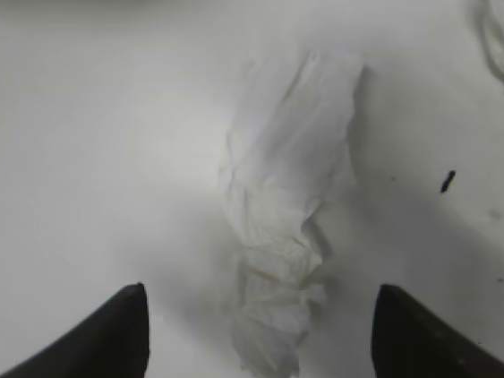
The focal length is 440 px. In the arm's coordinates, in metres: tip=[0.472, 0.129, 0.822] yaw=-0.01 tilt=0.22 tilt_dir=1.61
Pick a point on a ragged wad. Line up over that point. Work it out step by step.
Ragged wad: pixel (285, 225)
Spot straight below the gripper: (256, 258)
Error right in the picture ~ 0.012 m
Error up in the picture ~ 0.013 m
Picture right, in the arm's axes = (cos(yaw), sin(yaw)) = (cos(-0.01), sin(-0.01)) = (1.000, -0.010)
Picture up, in the arm's axes = (-sin(yaw), cos(yaw)) = (0.010, 1.000)
Move = error right * picture right + error up * picture up = 0.012 * (1.000, -0.010) + 0.013 * (0.010, 1.000) = (0.012, 0.013) m
Goal = tip + move = (0.472, 0.129) + (0.012, 0.013) = (0.484, 0.142) m
Length of the move = sqrt(0.012**2 + 0.013**2) = 0.018 m
Already lined up (within 0.02 m)? 0.018 < 0.02, so yes
